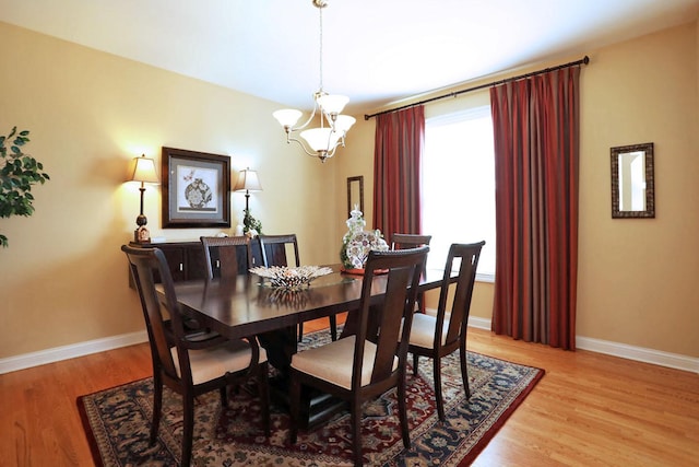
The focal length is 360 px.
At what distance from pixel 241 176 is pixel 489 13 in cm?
281

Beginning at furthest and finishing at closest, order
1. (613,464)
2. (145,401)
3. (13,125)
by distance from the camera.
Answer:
(13,125) → (145,401) → (613,464)

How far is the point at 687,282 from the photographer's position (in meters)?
2.81

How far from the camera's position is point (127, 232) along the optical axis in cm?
341

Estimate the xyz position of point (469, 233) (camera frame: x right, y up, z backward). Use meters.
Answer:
(1.35, 0.00, -4.08)

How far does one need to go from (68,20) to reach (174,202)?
5.37 feet

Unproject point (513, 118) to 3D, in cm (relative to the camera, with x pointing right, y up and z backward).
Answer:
(161, 112, -354)

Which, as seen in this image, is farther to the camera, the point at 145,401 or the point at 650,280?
the point at 650,280

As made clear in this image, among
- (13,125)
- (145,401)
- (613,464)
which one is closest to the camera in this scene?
(613,464)

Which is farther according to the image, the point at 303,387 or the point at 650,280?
the point at 650,280

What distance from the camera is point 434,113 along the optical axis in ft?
13.8

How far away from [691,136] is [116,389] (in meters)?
4.56

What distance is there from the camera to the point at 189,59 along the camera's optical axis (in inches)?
134

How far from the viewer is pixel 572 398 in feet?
7.67

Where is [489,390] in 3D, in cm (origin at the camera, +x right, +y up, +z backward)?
(94, -106, -243)

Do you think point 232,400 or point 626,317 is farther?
point 626,317

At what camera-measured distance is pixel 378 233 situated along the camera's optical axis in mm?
2586

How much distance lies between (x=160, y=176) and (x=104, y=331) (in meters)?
1.52

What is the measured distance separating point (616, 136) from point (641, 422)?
7.31 ft

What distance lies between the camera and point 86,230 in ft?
10.4

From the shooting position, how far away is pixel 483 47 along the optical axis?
315 centimetres

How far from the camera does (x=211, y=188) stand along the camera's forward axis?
394 cm

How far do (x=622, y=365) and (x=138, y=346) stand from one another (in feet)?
13.8
